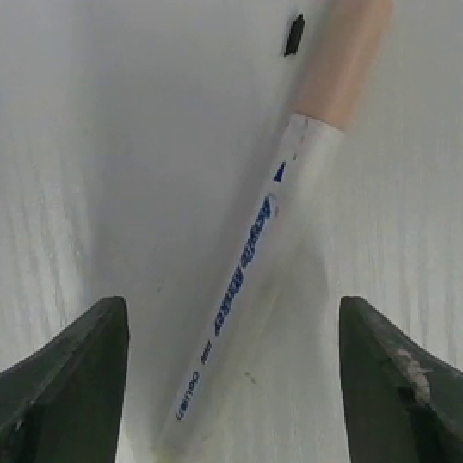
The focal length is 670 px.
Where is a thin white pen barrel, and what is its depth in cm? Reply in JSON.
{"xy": [259, 257], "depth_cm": 15.5}
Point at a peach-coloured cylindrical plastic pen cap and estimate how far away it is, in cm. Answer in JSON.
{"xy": [343, 61], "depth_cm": 15.0}
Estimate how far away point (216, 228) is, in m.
0.16
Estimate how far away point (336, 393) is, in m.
0.17
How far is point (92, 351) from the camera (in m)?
0.11
